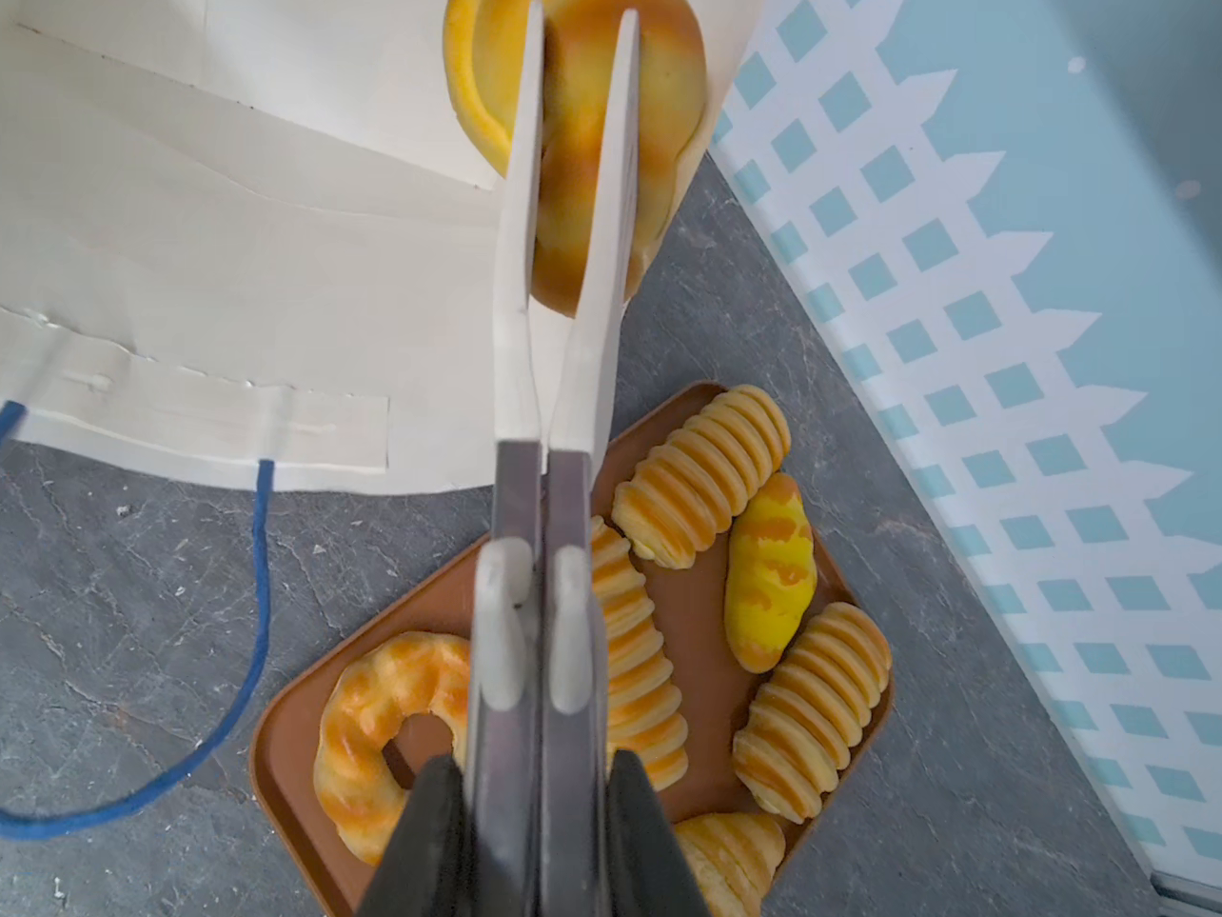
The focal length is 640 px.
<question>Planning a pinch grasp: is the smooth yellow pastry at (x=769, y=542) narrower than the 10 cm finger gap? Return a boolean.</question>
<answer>True</answer>
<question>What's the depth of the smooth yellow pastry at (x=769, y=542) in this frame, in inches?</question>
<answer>16.9 in</answer>
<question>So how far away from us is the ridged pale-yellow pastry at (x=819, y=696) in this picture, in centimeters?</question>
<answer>41.3 cm</answer>
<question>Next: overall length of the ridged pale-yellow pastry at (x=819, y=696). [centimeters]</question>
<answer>14.3 cm</answer>
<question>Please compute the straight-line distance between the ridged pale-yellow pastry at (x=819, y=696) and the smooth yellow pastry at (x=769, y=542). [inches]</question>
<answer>3.8 in</answer>
